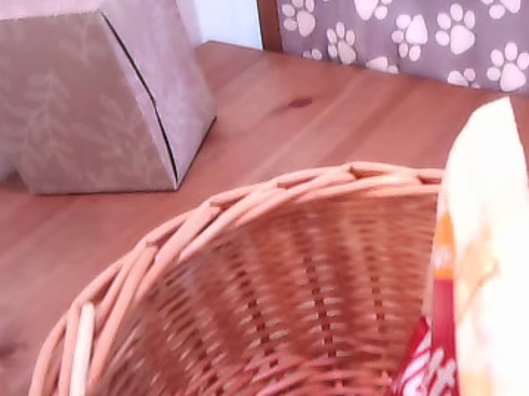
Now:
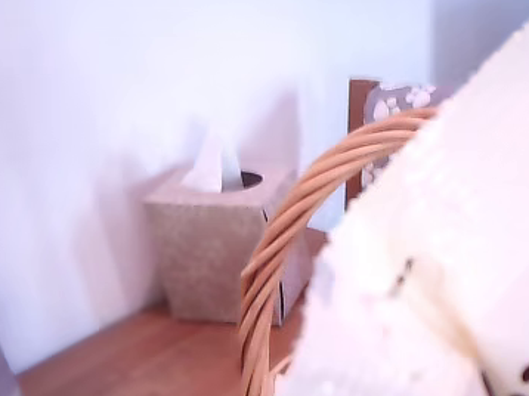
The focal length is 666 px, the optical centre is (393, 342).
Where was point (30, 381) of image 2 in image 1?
out of view
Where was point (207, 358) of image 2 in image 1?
[76, 247]
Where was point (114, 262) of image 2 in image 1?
out of view
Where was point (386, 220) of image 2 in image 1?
moved
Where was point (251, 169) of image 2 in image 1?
out of view
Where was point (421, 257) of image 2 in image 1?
moved
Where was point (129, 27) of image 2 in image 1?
out of view
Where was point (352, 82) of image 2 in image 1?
out of view
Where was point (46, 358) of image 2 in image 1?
out of view
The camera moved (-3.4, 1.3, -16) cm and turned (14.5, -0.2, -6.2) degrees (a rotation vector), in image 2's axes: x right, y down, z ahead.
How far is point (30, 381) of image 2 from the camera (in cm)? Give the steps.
In image 1: out of view, so can't triangulate
Depth by eye ≈ 57.6 cm
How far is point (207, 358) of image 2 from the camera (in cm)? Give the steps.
In image 1: (76, 247)
Lens distortion: small
Without the rotation = (76, 247) rotated by (-14.5, 0.2, 6.2) degrees = (85, 383)
Disparity in x = 85 − 207 = -122 px
Pixels from centre = 85 − 393 = -308 px
Depth = (focal length × move right − pixels from centre × move ahead) / disparity = (666 × (-3.4) − (-308) × (-16)) / (-122) = (-2264.4 − 4928) / (-122) = -7192.4 / (-122) = 59.0 cm
